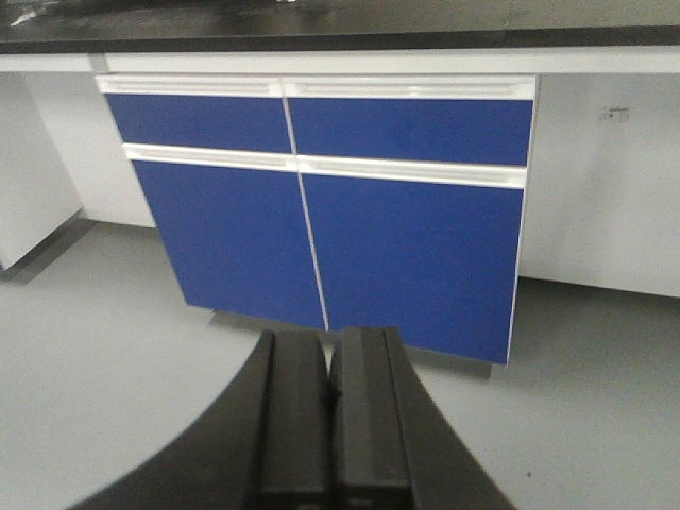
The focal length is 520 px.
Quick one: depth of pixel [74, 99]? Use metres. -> 1.549 metres
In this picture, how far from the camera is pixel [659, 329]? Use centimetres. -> 116.9 centimetres
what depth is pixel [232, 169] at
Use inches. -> 40.1 inches
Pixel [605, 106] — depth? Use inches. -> 41.4 inches
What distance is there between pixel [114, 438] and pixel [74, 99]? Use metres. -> 0.979 metres
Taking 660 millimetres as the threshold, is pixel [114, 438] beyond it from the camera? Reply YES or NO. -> YES
